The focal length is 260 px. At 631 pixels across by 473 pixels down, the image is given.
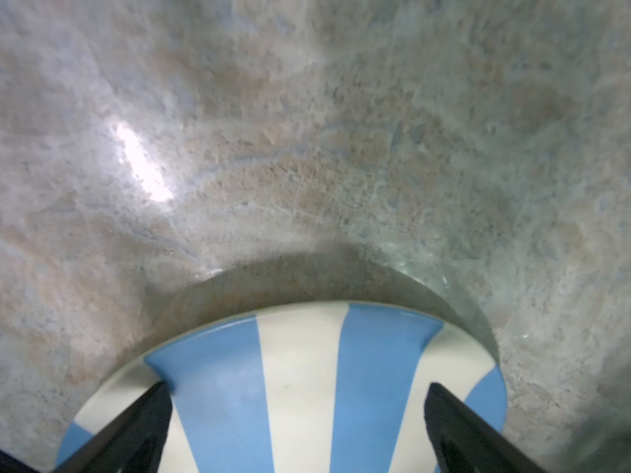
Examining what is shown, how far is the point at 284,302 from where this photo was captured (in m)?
0.093

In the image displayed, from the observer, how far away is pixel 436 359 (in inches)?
4.40

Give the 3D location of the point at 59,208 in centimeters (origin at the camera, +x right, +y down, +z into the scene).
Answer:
(-7.1, -0.7, 6.9)

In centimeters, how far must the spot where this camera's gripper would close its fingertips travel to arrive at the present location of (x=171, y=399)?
4.9

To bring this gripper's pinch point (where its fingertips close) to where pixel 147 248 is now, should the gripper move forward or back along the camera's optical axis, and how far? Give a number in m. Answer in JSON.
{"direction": "back", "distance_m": 0.017}

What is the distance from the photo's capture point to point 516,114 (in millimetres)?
80

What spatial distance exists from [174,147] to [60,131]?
0.027m

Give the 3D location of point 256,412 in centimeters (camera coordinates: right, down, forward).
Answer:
(-2.5, 7.0, 11.0)

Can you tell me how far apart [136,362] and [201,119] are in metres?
0.077

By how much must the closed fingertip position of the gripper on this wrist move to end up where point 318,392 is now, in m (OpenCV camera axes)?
(0.007, 0.010, 0.017)

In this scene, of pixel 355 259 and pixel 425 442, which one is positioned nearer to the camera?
pixel 355 259

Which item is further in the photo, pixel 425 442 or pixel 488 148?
pixel 425 442

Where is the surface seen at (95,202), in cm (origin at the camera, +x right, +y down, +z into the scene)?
(-6.1, -0.9, 7.0)

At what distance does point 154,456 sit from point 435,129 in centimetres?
12.5

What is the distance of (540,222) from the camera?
3.88 inches

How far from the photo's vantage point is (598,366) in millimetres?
149

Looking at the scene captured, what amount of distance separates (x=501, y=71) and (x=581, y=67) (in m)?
0.023

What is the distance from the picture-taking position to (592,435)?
18.6 centimetres

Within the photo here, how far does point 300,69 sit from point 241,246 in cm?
4.9

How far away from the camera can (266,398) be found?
108 millimetres

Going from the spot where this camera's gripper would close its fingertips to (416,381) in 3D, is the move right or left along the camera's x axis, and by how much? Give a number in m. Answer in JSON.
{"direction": "right", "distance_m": 0.050}

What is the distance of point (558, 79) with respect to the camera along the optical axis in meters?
0.078

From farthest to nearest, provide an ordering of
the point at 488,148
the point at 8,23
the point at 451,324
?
the point at 451,324 > the point at 488,148 > the point at 8,23

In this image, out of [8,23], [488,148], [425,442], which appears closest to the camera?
[8,23]

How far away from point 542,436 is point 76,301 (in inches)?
10.26

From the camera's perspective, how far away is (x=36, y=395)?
0.307 feet

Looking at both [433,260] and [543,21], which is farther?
[433,260]
